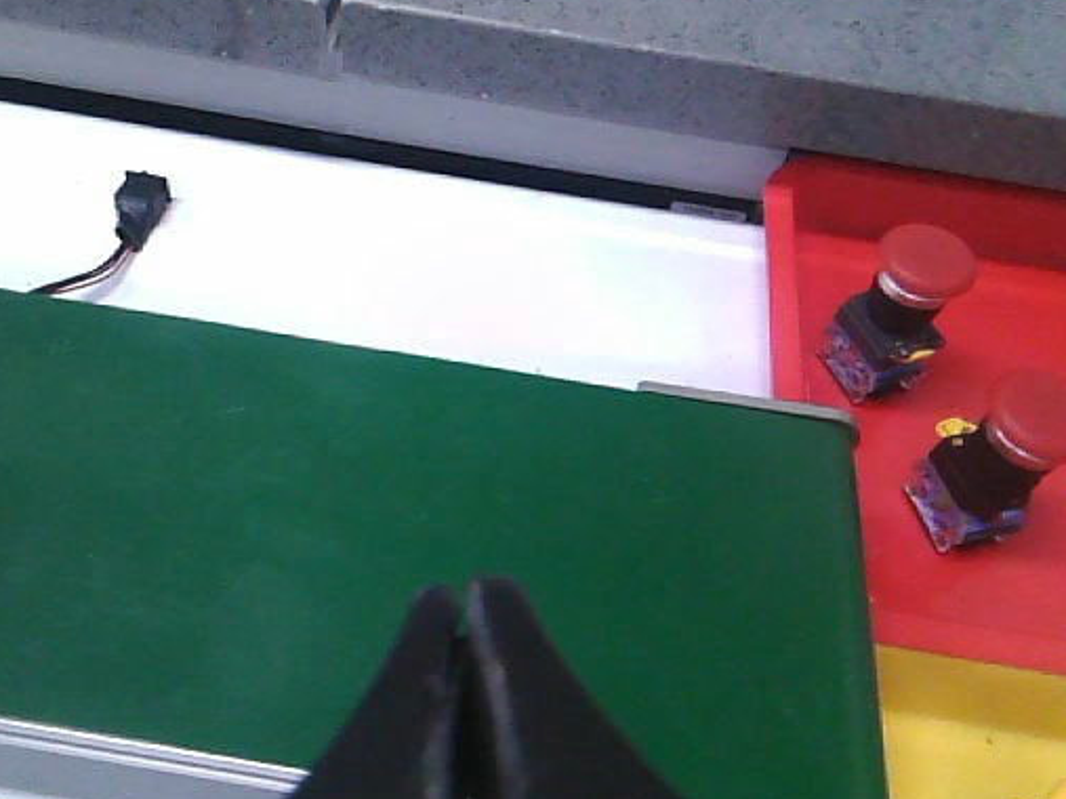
Query: Could a parallel gripper set to 7 centimeters close around the red button at (x=928, y=259)? (Y/N)
Result: Y
Query: Quick check: how far is the yellow tray at (x=982, y=736) from the red button at (x=928, y=259)? Use centimeters. A rough figure will do.
Result: ~18 centimeters
Query: Can you tell how far the red button at (x=928, y=259) is from the camera? Use centimeters. A rough figure will do.
Result: ~40 centimeters
